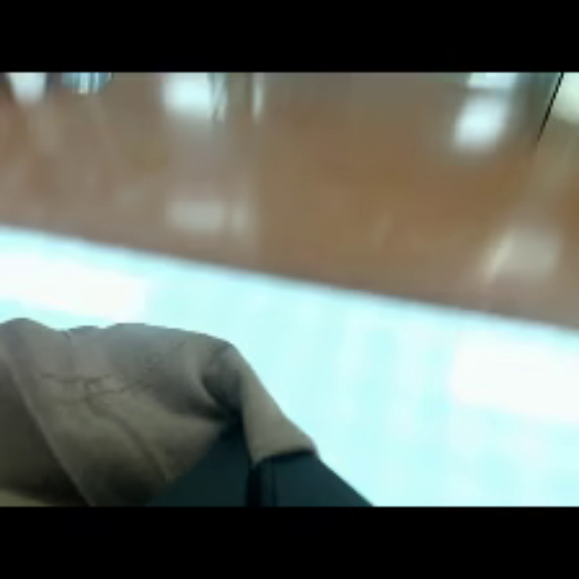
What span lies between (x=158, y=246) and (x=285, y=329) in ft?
0.81

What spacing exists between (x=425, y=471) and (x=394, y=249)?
34.4 cm

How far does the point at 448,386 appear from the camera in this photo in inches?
30.35

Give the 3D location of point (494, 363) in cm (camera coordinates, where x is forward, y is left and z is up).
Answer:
(78.9, -32.4, -5.5)

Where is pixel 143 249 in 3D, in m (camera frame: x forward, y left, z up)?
(0.925, 0.169, 0.113)

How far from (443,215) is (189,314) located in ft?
1.36

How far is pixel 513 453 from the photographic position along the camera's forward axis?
710mm

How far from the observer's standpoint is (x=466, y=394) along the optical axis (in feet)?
2.50

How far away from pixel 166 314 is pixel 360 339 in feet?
0.92

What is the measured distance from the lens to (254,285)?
880 millimetres

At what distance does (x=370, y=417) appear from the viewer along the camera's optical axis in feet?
2.45

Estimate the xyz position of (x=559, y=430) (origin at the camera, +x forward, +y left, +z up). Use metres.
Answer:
(0.727, -0.377, -0.133)

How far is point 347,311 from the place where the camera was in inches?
33.36

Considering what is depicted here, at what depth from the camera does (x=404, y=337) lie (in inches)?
32.23

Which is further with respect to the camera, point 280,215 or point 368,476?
point 280,215

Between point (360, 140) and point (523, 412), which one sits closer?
point (523, 412)

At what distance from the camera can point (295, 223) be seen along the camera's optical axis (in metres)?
0.93

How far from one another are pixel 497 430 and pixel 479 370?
0.09 meters

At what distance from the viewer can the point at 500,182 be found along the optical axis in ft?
3.08

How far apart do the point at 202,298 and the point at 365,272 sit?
0.798 feet
